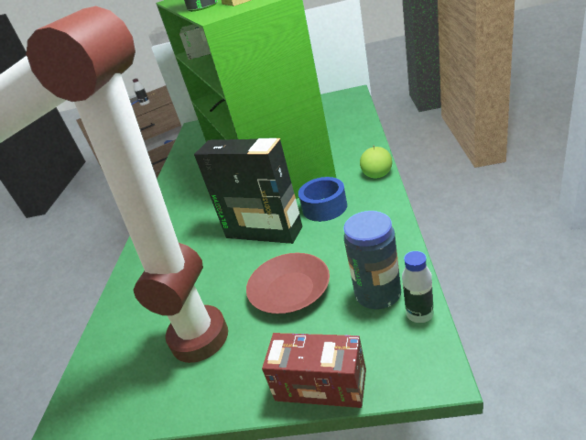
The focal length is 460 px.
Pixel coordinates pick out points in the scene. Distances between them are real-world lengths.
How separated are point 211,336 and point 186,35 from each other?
0.796 meters

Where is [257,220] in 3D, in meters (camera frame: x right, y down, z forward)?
(-0.071, 0.001, 0.924)

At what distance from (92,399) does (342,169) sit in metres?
0.719

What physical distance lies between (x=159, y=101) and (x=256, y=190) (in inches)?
74.06

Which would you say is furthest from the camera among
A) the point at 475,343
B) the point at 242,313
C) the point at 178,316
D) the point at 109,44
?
the point at 475,343

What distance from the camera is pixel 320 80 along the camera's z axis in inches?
60.28

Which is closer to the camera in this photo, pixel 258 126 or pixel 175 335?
pixel 175 335

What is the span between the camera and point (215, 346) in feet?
2.404

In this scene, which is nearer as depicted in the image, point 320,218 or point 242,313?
point 242,313

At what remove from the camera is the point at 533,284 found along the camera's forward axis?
1.864 metres

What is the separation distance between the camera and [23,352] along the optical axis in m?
2.201

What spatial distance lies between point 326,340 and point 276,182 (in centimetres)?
33.2

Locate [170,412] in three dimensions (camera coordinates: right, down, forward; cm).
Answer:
(-17.8, 28.1, 67.0)

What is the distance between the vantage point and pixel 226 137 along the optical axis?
107.7cm

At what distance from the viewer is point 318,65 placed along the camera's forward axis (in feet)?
4.932

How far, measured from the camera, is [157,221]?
605 mm

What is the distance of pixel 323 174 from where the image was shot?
1.061 metres
